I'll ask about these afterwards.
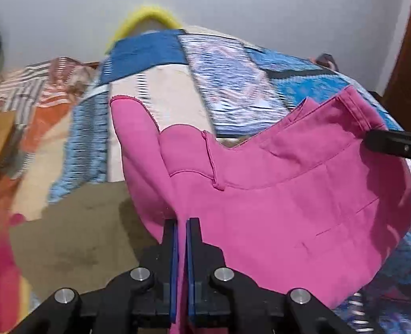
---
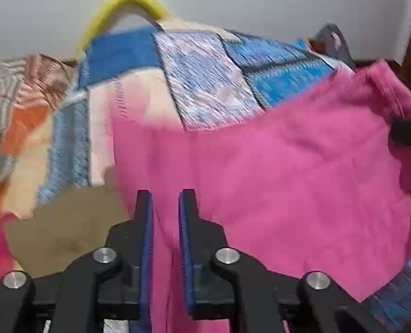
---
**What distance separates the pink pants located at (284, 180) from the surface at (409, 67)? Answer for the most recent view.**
The distance is about 2511 mm.

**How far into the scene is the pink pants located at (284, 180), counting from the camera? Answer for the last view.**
I'd estimate 153 mm.

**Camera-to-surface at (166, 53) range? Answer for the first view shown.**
Roughly 485 mm from the viewpoint.

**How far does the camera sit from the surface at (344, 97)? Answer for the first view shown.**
182 mm.

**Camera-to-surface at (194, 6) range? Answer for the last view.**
I'd say 1350 mm.

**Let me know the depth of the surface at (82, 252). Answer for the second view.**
It's roughly 312 mm from the lens.

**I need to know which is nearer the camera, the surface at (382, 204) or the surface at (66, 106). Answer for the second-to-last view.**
The surface at (382, 204), by the look of it.

